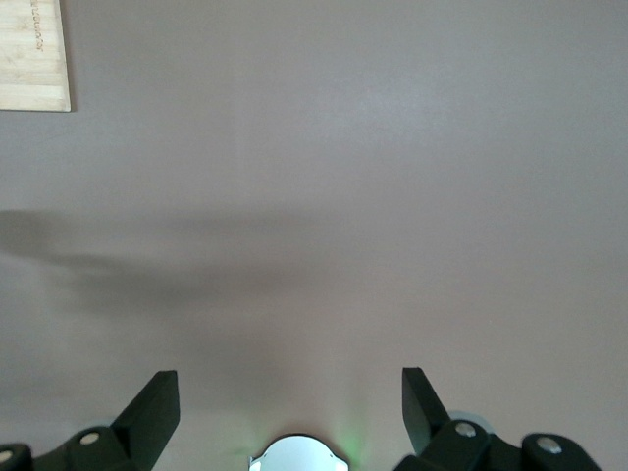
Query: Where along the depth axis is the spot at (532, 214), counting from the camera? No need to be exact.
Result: Approximately 61 centimeters.
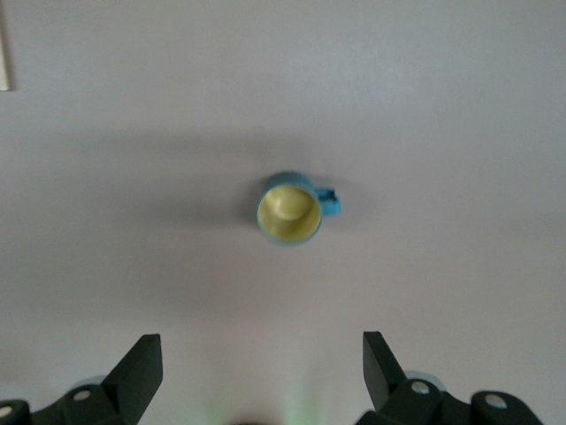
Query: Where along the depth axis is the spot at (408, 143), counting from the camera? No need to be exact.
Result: Approximately 49 centimeters.
